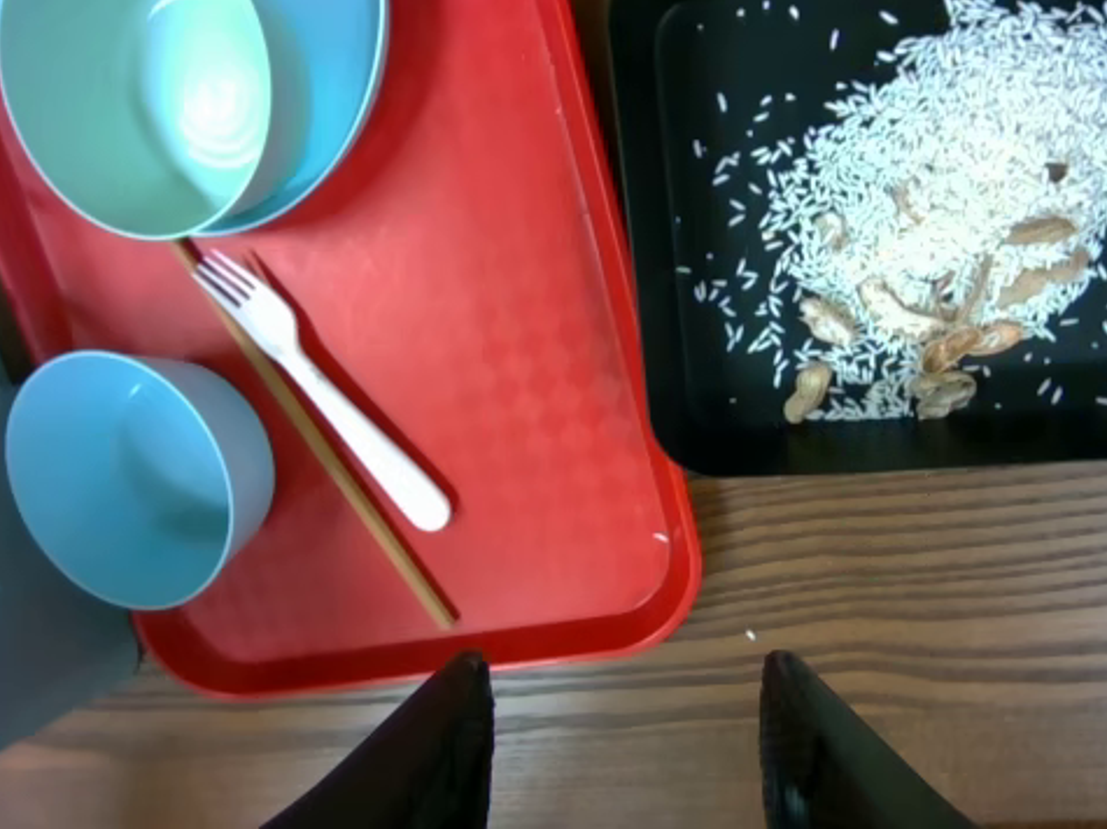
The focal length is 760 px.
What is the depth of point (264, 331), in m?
0.340
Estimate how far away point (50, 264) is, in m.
0.364
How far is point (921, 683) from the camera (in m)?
0.319
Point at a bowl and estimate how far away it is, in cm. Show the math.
Position in the image: (136, 443)
Endpoints: (51, 560), (213, 373)
Apparent span = √((213 − 51)² + (560 − 373)²) = 247 px
Real span ≈ 11.7 cm
Distance = focal length × real span / apparent span = 760 × 11.7 / 247 = 36.0 cm
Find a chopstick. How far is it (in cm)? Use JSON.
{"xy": [339, 469], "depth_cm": 35.2}
